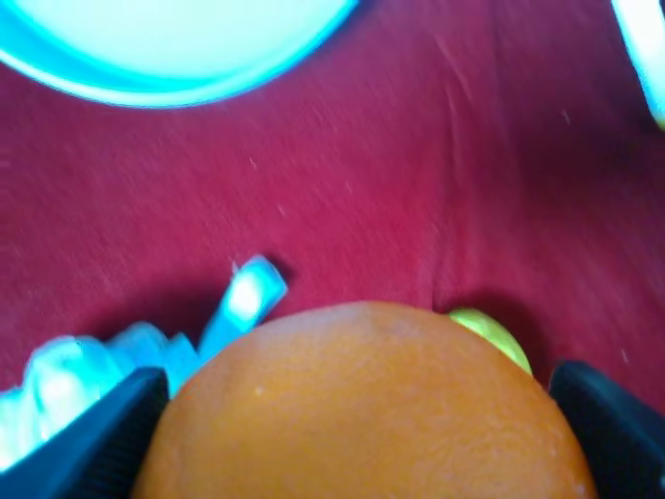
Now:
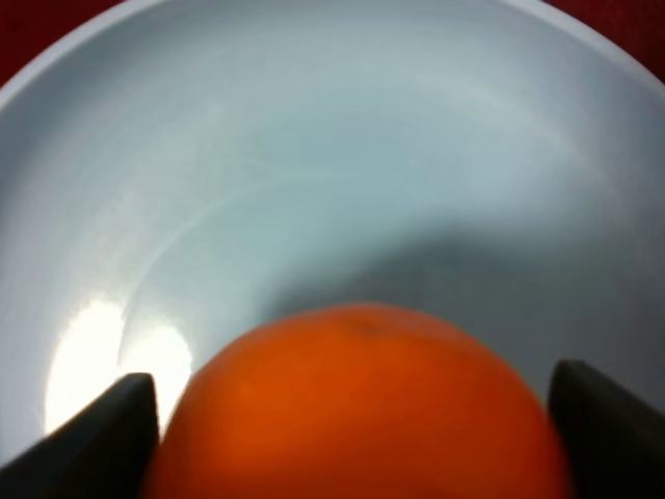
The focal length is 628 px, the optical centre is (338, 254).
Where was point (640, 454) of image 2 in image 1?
on the gripper
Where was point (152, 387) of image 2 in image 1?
on the gripper
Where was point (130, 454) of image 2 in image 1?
on the gripper
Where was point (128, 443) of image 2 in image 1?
on the gripper
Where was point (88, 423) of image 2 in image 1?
on the gripper
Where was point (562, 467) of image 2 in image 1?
on the gripper
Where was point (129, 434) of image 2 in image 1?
on the gripper
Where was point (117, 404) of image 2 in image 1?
on the gripper
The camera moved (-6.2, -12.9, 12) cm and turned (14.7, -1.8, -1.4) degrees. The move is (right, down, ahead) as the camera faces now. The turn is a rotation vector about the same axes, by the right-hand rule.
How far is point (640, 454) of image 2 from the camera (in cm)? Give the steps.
In image 1: it moves with the camera, so can't triangulate
Estimated depth ~ 9.1 cm
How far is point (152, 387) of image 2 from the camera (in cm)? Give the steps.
In image 1: it moves with the camera, so can't triangulate
Estimated depth ~ 11.5 cm
